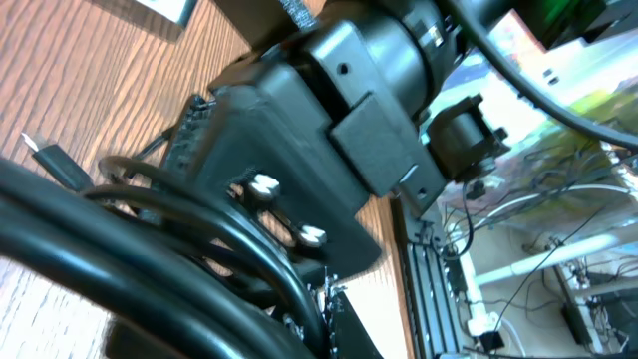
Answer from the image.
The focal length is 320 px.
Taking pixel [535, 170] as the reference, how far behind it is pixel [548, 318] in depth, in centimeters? Just about 43 centimetres.
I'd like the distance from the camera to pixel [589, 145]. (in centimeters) Its depth is about 116 centimetres.
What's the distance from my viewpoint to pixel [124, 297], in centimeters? Estimated at 5 centimetres.
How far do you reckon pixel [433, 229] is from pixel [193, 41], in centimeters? Looks like 42 centimetres.
